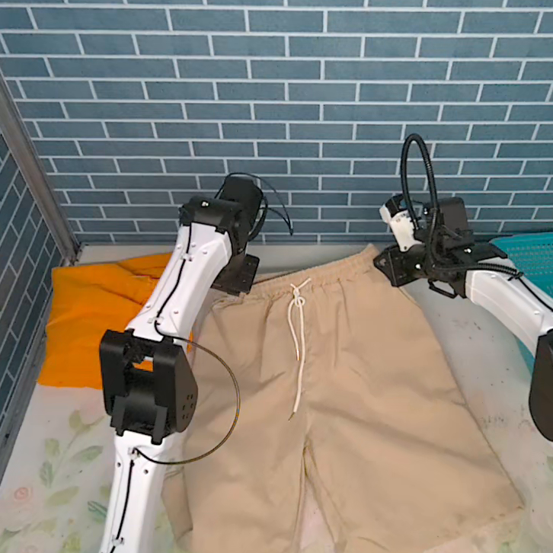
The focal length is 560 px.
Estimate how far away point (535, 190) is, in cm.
117.7
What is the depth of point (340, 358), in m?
1.013
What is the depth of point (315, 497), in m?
0.885
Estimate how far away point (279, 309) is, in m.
1.021
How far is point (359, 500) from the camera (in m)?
0.876
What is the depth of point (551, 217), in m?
1.230
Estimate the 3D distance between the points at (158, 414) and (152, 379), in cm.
4.8
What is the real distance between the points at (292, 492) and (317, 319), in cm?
31.3
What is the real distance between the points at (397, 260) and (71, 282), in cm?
65.1
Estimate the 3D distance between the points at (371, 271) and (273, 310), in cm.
19.6
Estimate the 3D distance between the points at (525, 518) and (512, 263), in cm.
40.5
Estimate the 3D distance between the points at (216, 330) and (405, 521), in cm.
47.5
